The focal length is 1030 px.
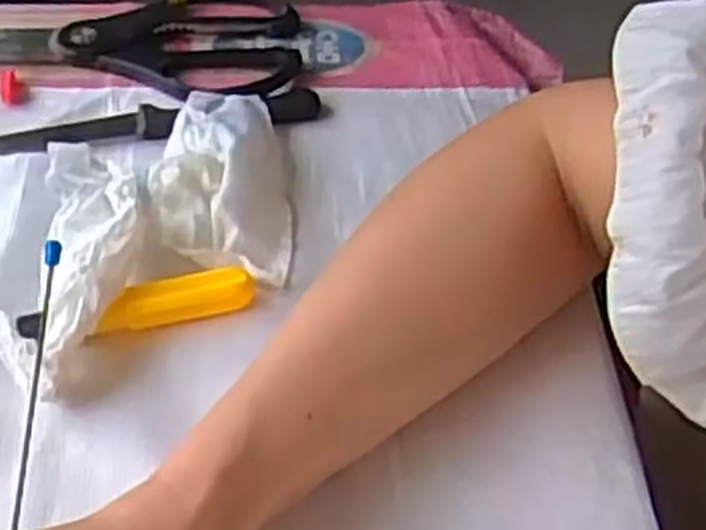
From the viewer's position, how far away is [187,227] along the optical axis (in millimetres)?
465

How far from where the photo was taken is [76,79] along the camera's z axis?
54.8 cm

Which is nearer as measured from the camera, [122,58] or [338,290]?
[338,290]

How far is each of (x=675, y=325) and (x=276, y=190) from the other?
196 mm

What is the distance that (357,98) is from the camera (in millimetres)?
560

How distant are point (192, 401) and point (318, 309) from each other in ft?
0.256

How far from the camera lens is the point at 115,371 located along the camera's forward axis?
1.403 ft

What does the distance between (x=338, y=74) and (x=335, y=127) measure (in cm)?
4.6

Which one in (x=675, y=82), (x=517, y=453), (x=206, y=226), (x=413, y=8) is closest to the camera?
(x=675, y=82)

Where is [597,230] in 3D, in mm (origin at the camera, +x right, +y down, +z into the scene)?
(101, -15, 445)

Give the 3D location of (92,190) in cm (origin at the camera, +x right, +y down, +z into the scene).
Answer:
(-11.5, -3.3, 44.6)

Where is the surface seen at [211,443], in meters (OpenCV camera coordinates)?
(-0.049, 0.061, 0.353)

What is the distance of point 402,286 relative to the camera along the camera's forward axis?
15.56 inches

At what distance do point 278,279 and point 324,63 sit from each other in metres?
0.175

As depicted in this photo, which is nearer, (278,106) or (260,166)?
(260,166)

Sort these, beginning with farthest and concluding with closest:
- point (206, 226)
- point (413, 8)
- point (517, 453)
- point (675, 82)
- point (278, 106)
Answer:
1. point (413, 8)
2. point (278, 106)
3. point (206, 226)
4. point (517, 453)
5. point (675, 82)

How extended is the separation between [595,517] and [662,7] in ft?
0.620

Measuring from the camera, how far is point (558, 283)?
17.35 inches

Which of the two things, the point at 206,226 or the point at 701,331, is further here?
the point at 206,226

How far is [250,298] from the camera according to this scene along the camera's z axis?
451 millimetres

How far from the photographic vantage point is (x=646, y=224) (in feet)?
1.187

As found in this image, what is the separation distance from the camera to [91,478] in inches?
15.76

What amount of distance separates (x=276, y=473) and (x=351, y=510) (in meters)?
0.047
